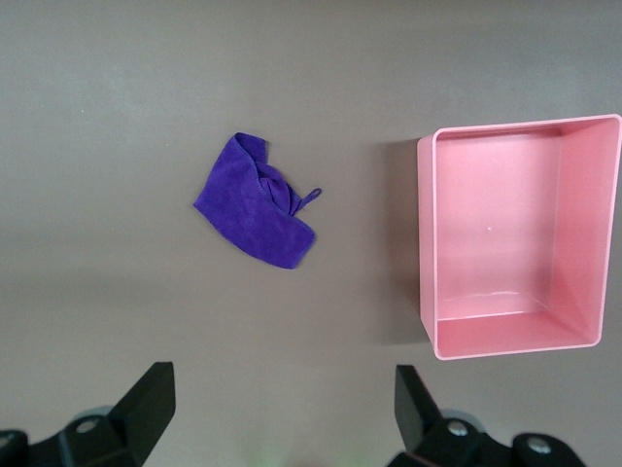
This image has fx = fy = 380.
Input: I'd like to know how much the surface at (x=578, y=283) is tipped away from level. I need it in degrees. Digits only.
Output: 89
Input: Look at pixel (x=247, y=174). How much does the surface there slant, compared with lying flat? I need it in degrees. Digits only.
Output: 19
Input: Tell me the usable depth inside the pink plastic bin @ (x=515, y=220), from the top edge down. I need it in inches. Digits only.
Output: 4
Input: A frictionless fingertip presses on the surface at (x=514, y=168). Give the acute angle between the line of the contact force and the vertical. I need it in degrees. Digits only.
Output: 0
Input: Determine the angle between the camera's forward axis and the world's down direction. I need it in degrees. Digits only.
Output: 13
